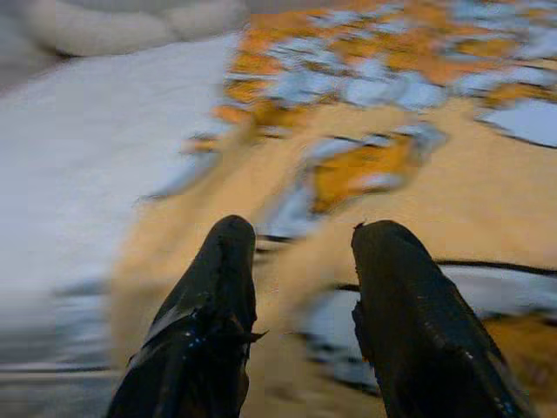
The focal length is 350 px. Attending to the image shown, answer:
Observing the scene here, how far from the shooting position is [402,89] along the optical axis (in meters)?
0.591

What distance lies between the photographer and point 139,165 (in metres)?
0.537

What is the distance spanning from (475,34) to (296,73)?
1.472ft

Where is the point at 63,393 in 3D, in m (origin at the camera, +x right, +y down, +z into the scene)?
(-0.245, 0.212, 0.410)

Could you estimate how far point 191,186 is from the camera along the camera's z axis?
1.344ft

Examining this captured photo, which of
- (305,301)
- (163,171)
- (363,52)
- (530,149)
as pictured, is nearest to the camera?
(305,301)

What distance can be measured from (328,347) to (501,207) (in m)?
0.212

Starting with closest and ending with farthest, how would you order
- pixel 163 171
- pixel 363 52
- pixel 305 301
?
pixel 305 301 < pixel 163 171 < pixel 363 52

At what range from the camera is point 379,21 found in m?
1.002

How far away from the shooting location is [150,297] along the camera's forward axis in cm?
33.5

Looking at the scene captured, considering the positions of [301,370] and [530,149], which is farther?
[530,149]

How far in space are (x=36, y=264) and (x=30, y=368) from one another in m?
0.113

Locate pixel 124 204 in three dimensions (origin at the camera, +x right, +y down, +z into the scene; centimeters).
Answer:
(-19.7, -0.5, 46.1)

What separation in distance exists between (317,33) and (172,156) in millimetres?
673

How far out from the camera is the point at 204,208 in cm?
39.5

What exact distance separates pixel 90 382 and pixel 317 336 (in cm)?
26.6

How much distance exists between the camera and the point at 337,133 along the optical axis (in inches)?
19.32

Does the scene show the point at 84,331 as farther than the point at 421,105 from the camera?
No

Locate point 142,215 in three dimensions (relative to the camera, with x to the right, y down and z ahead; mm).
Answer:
(-146, 9, 385)

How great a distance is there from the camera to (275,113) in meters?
0.553

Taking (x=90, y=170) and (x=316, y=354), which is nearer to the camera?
(x=316, y=354)

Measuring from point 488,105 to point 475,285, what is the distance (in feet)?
1.059

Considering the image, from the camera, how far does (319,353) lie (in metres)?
0.324
